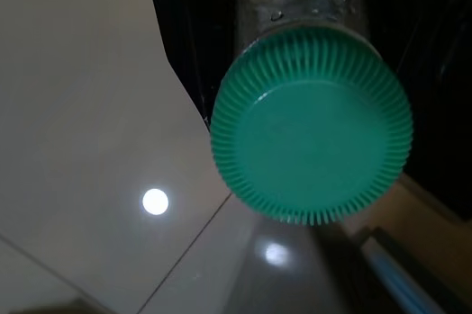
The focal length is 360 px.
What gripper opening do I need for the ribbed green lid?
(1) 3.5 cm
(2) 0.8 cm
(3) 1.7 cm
(1)
